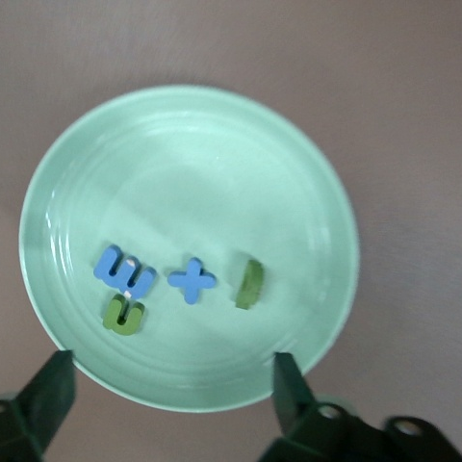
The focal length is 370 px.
Prompt: How far is the glossy round green plate at (270, 144) displaced sideways from the gripper fingers?
Response: Probably 52 millimeters right.

Prompt: Vertically, in the gripper's view, how far is the glossy round green plate at (270, 144) from the jaws' center line?
Response: Looks like 109 millimeters up.

Prompt: Is the glossy round green plate at (270, 144) beyond where the jaws end up after a 30 millimeters advance along their pointing direction?
Response: yes

